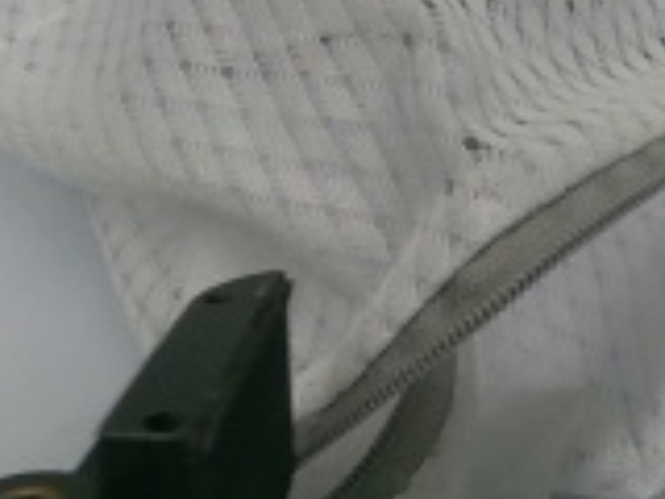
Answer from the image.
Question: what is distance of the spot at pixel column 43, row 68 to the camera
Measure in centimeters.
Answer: That's 17.6 cm.

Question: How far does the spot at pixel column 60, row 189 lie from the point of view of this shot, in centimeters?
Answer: Estimated at 18.9 cm.

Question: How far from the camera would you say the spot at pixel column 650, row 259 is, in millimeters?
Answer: 154 mm from the camera.

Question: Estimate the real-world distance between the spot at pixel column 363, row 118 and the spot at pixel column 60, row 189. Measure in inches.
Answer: It comes to 3.0 in.

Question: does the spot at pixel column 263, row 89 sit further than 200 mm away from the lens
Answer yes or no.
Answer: No.

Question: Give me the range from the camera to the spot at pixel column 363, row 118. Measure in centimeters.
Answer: 14.1 cm.

